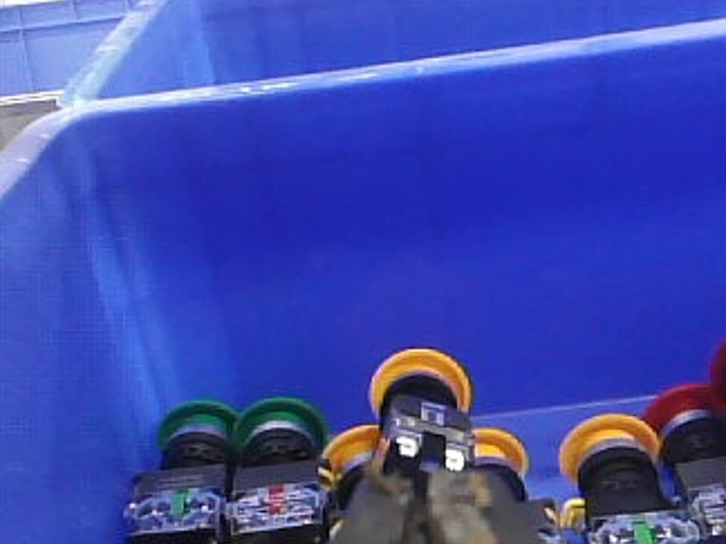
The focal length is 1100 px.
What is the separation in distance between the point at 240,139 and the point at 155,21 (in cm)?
21.8

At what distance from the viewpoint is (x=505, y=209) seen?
439mm

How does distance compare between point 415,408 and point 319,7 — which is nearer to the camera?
point 415,408

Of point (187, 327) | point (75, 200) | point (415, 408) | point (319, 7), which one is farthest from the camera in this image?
point (319, 7)

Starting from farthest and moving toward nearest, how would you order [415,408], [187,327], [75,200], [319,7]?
[319,7]
[187,327]
[75,200]
[415,408]

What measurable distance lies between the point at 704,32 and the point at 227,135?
0.609 feet

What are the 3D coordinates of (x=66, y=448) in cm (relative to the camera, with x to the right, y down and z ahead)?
(-9.7, 5.8, 36.6)

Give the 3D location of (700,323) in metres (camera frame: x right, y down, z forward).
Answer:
(0.144, 0.022, 0.461)

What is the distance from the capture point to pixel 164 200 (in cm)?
43.6

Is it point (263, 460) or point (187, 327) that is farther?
point (187, 327)

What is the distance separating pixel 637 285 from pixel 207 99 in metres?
0.190

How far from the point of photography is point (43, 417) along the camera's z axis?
35.1cm

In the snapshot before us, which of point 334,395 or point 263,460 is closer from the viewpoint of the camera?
point 263,460

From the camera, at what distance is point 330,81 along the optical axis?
42.1cm

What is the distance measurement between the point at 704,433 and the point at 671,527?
0.172 ft

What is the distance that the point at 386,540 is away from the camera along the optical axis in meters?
0.103

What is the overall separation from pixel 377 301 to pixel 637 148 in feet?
0.399

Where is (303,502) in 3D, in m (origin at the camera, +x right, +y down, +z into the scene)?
(-0.021, 0.084, 0.398)

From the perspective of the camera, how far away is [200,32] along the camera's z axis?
28.70 inches

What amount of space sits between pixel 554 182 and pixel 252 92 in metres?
0.123

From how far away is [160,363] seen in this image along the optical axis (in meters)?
0.462

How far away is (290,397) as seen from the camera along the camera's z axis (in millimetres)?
472

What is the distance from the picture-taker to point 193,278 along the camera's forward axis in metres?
0.450
